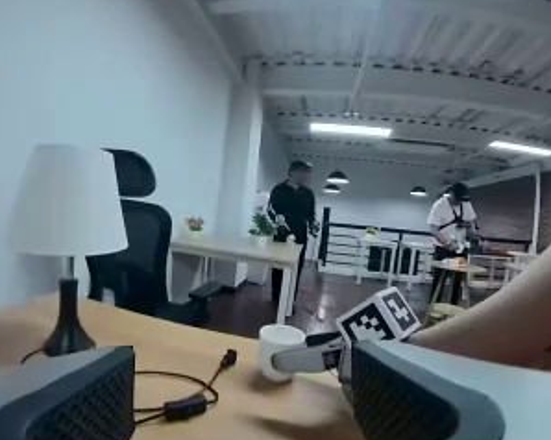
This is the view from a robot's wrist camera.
the spot at pixel (348, 287) camera distance (cm): 402
the spot at pixel (330, 204) or the spot at pixel (350, 130) farther away: spot at pixel (330, 204)
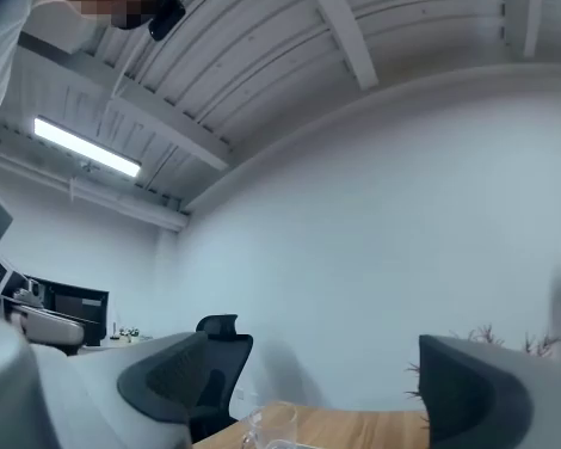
the spot at pixel (146, 299) camera distance (cm): 238
the spot at pixel (417, 184) or the spot at pixel (375, 91) farther away: spot at pixel (375, 91)
